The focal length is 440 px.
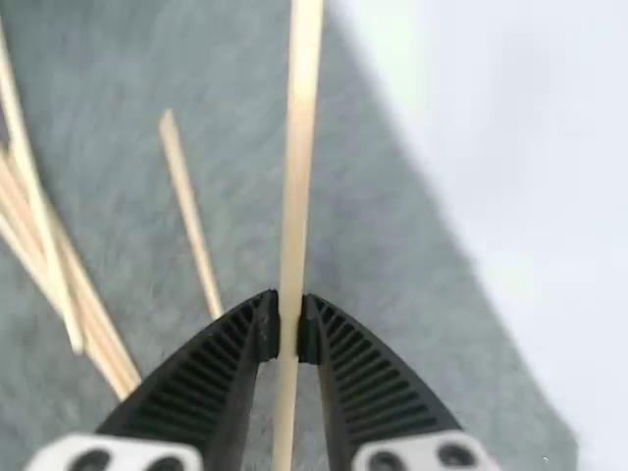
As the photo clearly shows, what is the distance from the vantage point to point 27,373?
233 mm

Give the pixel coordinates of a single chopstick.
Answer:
(300, 136)

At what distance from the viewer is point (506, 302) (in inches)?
17.29

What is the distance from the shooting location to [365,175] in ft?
1.207

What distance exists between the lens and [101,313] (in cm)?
25.3

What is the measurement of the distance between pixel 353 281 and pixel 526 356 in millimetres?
238

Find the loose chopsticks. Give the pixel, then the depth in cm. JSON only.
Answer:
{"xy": [188, 216], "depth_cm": 28.4}

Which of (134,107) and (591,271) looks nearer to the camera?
(134,107)

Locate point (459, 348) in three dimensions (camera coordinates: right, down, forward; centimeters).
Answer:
(14.2, 11.1, 42.6)

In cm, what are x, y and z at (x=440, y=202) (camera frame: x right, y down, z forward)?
(12.0, -2.7, 41.2)

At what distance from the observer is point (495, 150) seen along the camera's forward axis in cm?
34.6

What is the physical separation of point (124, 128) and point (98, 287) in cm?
9.3

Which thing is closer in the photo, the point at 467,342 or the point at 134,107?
the point at 134,107

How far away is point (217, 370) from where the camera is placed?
0.099 metres

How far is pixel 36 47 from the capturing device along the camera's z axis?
240mm

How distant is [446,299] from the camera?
1.373ft

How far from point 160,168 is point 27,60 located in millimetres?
86

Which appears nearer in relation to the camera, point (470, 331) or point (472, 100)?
point (472, 100)

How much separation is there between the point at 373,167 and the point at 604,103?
16.3 centimetres
